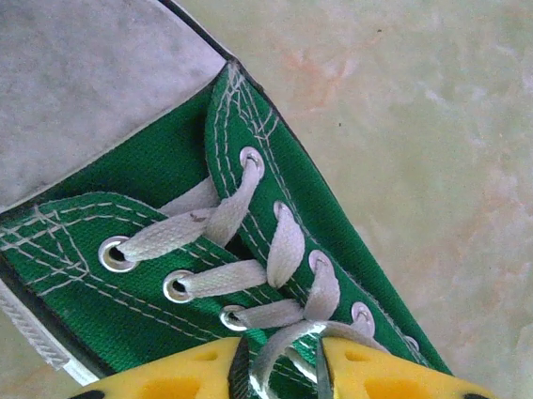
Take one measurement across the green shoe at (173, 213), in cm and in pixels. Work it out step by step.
True size ≈ 8.8 cm
Edge pixels: (12, 319), (294, 135)
Size in pixels = √((294 − 12)² + (319 − 135)²) = 337 px
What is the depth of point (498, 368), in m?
0.175
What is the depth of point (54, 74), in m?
0.080
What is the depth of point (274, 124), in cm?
10.7
